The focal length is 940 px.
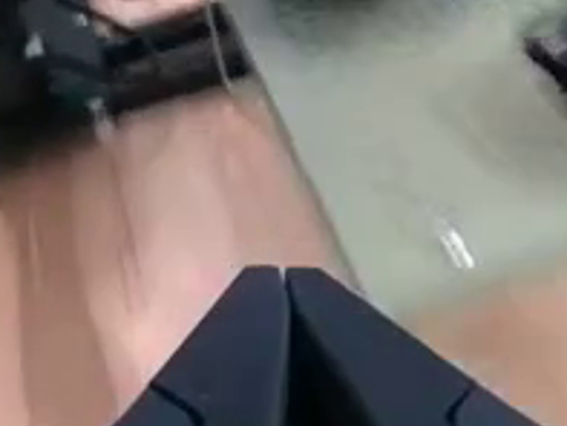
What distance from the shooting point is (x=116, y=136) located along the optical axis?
0.57 m

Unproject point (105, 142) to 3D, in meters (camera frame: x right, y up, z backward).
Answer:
(-0.112, 0.044, -0.575)

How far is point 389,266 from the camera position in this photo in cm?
27.3

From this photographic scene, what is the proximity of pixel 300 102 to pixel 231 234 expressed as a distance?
7.20 inches

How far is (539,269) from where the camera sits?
0.27 metres

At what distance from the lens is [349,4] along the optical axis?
0.36m

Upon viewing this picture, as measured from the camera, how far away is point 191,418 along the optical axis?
0.07 metres

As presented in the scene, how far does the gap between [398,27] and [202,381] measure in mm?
291

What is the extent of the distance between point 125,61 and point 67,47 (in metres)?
0.04

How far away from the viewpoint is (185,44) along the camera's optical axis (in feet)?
2.01

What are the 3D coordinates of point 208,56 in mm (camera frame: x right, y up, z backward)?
(-50, 102, -601)

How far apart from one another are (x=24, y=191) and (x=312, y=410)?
1.620 ft

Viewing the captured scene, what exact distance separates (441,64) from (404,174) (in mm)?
56

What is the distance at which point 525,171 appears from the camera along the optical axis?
0.951 feet

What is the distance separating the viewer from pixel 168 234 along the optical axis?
50.9 centimetres

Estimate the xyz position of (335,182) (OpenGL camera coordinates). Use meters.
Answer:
(0.016, 0.010, -0.300)

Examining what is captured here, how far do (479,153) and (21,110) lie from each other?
0.36 metres

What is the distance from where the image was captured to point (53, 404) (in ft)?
1.45
